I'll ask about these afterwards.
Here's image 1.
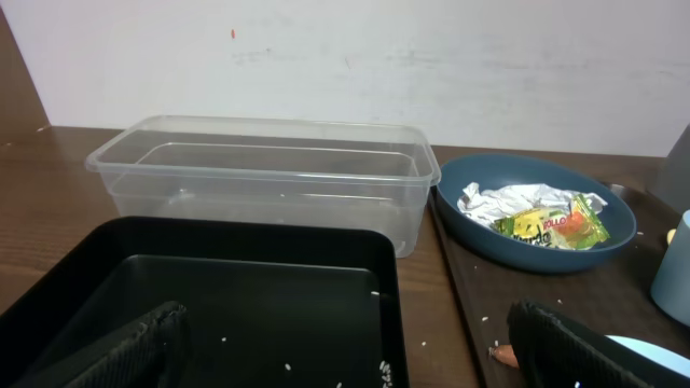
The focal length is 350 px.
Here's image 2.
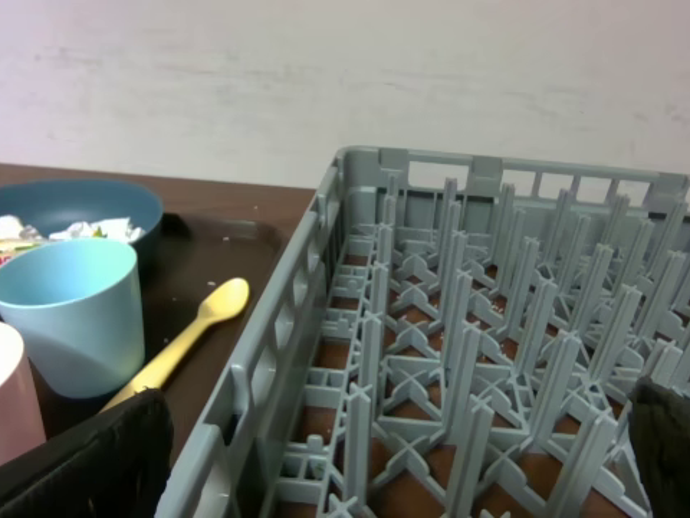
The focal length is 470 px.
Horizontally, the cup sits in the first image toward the right.
